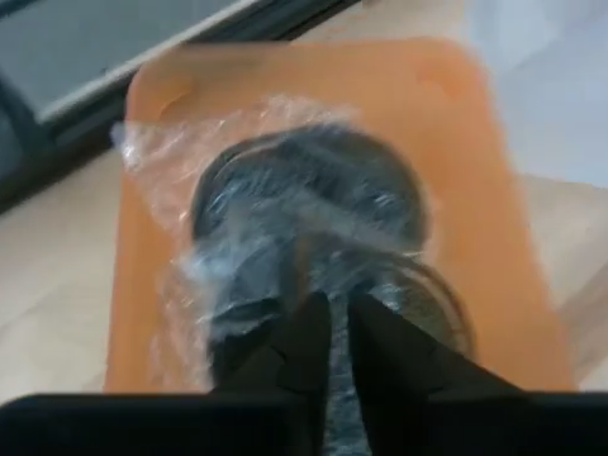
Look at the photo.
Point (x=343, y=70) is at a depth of 6.4 inches.
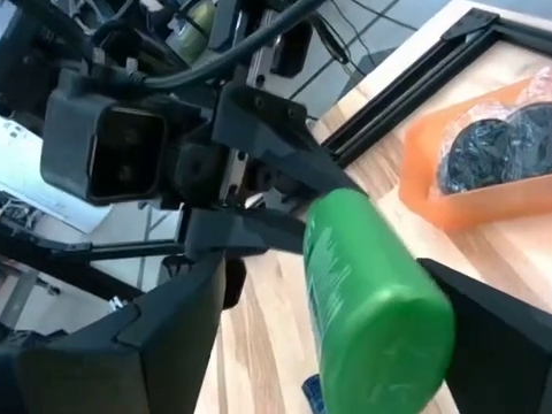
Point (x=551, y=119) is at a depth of 13.4 inches.
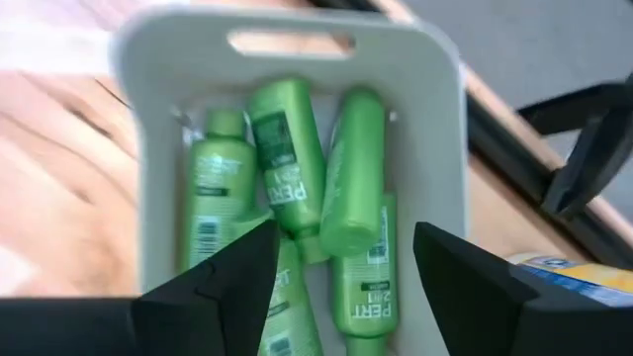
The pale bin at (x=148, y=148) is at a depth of 5.8 inches.
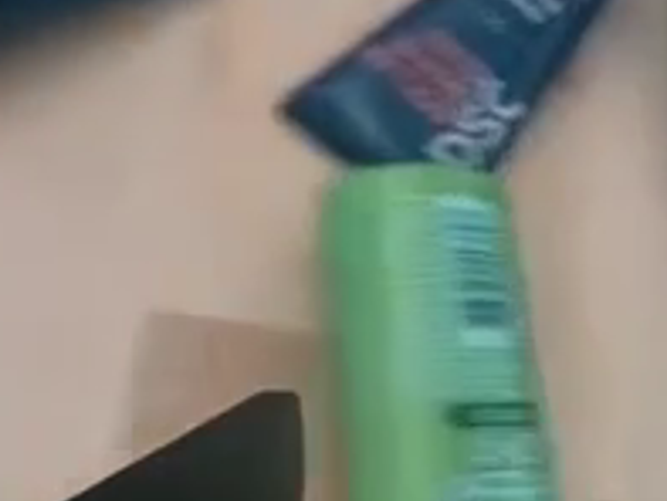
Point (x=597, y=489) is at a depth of 8.5 inches.
